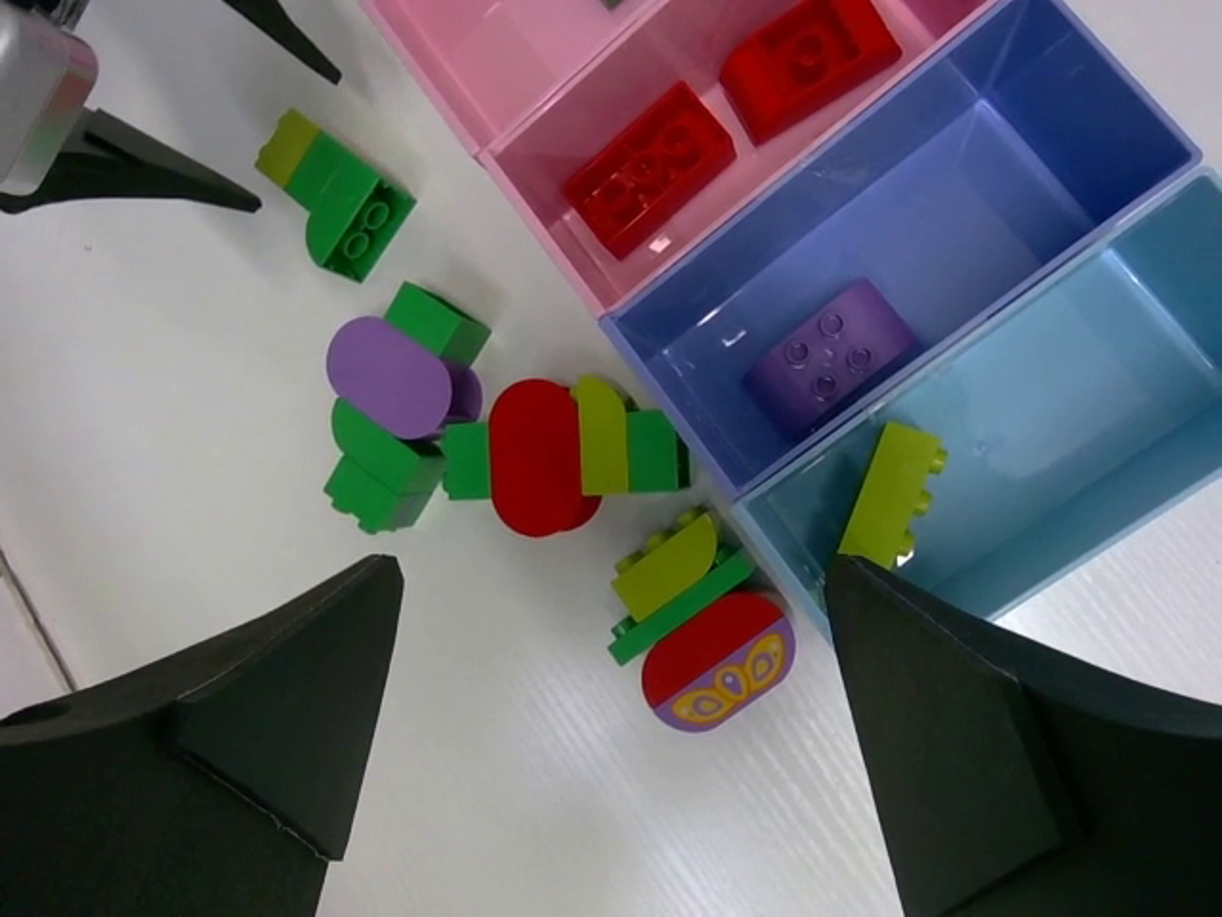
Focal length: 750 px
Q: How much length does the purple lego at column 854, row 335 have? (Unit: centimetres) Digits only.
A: 6.0
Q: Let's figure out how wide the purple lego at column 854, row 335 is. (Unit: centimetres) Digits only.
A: 3.2
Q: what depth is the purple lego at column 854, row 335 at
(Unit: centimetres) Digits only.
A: 27.9
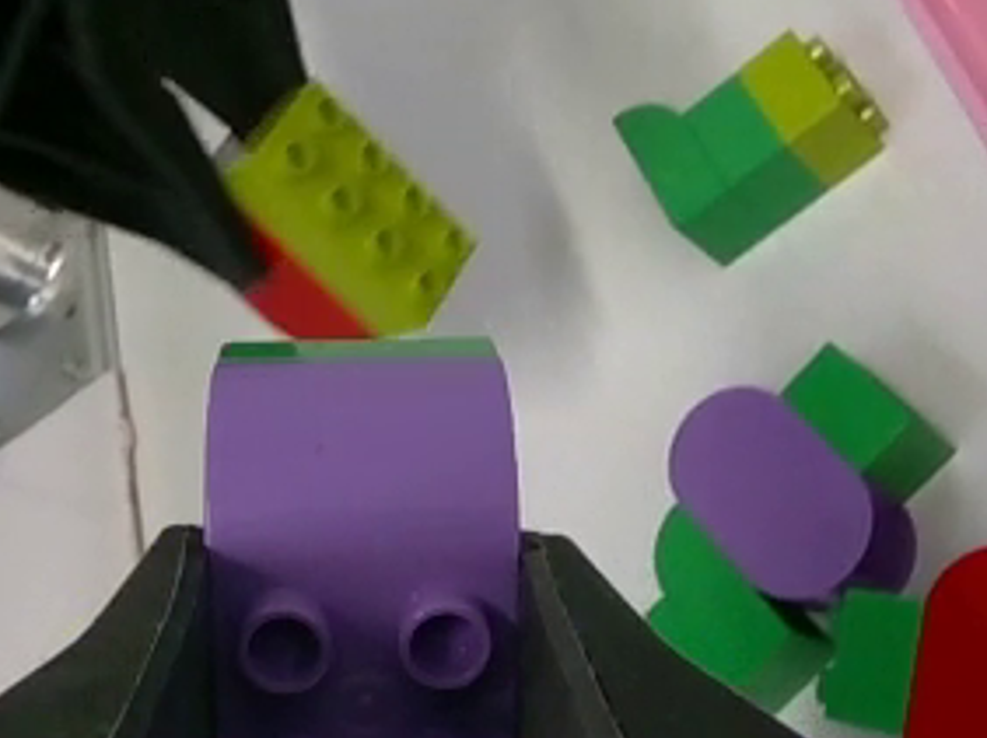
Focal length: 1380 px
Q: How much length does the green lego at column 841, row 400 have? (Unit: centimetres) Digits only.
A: 4.1
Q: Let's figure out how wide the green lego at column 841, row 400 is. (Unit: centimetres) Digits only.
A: 2.0
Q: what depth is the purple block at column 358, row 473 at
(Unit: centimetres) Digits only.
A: 14.0
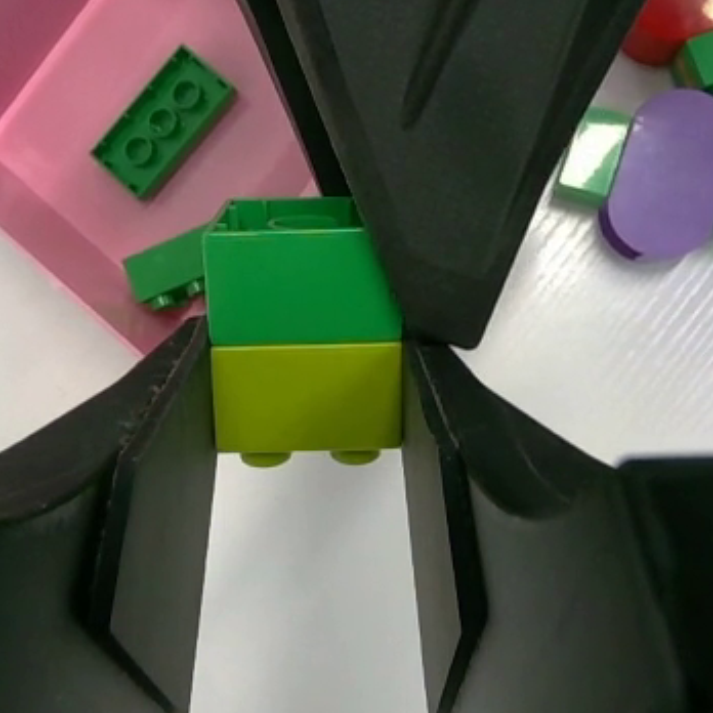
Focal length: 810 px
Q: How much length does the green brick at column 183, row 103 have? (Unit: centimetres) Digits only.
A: 6.3
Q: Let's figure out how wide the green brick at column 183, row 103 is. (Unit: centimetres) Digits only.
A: 3.5
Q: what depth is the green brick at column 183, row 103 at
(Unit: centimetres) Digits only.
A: 35.0
